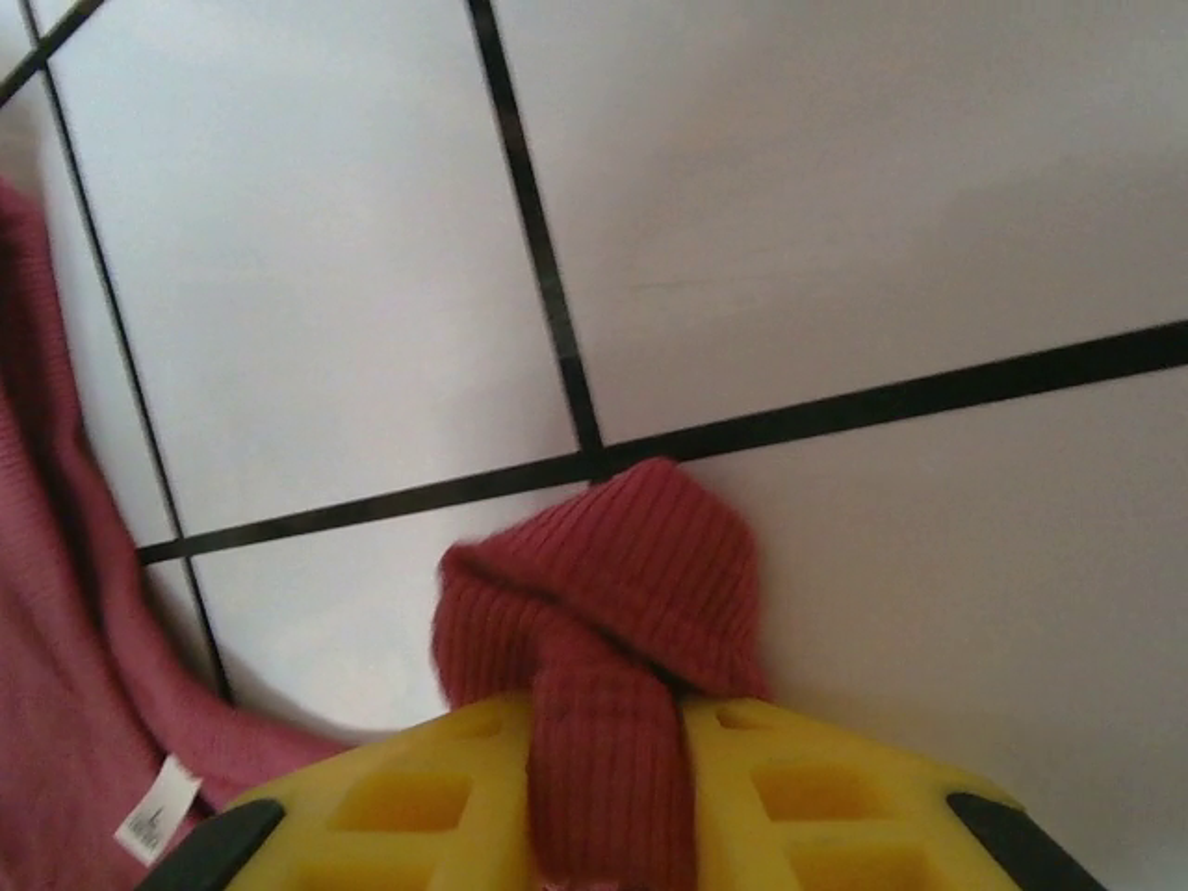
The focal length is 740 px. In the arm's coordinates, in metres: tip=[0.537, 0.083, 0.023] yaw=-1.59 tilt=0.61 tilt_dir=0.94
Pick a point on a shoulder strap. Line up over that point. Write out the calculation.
Shoulder strap: at (604, 594)
Spot straight below the gripper: (636, 700)
Offset right in the picture ≈ 0.003 m
Offset up in the picture ≈ 0.019 m
Picture right, in the arm's axes = (cos(yaw), sin(yaw)) = (cos(-1.59), sin(-1.59)) = (-0.019, -1.000)
Picture up, in the arm's axes = (-sin(yaw), cos(yaw)) = (1.000, -0.019)
Move = offset right · picture right + offset up · picture up = 0.003 · (-0.019, -1.000) + 0.019 · (1.000, -0.019) = (0.019, -0.003) m
Target = tip + move = (0.537, 0.083) + (0.019, -0.003) = (0.556, 0.080) m
Distance to move = √(0.019² + (-0.003)²) = 0.019 m
Lined up before moving (within 0.02 m)? 0.019 < 0.02, so yes
